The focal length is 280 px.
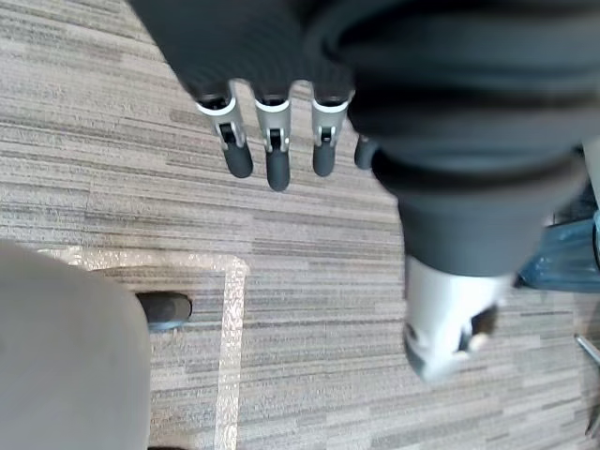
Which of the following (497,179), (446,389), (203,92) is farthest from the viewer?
(446,389)

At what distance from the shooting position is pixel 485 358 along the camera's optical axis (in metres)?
0.823

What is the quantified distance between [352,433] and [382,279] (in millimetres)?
347

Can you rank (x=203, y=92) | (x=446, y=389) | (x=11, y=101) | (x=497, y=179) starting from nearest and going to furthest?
(x=497, y=179)
(x=203, y=92)
(x=11, y=101)
(x=446, y=389)

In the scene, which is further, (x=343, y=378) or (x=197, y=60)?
(x=343, y=378)

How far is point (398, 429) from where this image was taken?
66.8 centimetres

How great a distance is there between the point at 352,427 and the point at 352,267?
0.350 m

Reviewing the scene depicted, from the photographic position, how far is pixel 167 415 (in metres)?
0.497

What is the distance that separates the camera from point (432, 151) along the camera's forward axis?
0.063 meters

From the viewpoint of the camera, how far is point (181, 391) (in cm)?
51.2

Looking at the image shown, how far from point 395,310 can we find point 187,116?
658 millimetres

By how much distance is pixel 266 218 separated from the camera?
0.628 m

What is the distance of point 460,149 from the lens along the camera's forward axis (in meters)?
0.061

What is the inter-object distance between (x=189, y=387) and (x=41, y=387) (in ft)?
1.345

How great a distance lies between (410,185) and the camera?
7.1 cm

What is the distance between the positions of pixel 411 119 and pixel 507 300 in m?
1.064

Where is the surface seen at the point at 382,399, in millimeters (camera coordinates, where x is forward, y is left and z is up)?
(663, -171, -389)

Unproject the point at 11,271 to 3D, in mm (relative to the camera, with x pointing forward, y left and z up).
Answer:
(175, 186, -24)

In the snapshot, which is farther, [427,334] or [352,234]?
[352,234]

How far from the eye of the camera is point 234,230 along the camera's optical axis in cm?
59.6

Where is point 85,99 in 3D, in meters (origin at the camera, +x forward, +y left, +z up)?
(0.526, 0.415, 0.247)

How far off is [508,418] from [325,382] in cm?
61.8
